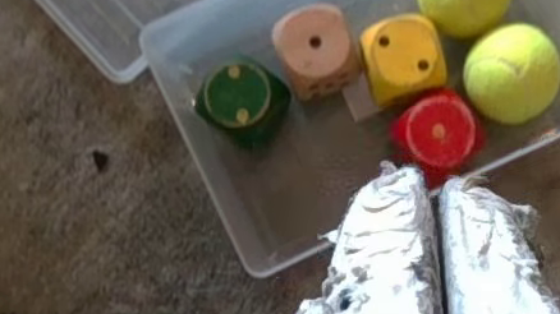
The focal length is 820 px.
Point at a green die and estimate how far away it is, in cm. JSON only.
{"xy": [238, 96], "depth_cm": 54.6}
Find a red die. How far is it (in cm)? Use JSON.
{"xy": [436, 132], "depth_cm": 54.6}
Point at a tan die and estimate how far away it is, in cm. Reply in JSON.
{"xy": [312, 46], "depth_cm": 54.9}
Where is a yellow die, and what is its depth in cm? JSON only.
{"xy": [403, 58], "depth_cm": 54.7}
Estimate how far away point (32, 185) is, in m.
0.600
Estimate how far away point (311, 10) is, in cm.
55.0
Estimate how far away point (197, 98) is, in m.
0.551
